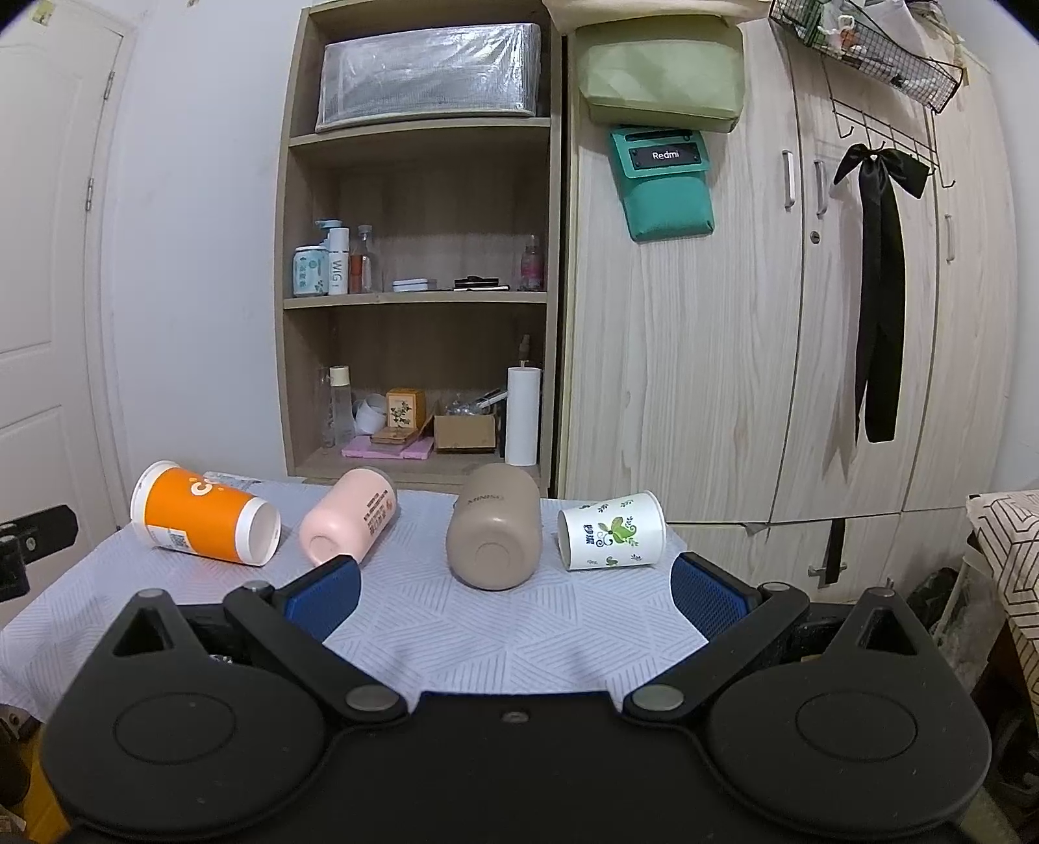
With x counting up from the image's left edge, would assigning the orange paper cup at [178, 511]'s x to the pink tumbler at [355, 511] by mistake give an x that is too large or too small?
too small
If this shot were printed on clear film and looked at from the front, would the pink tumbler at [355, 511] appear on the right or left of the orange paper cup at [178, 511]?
right
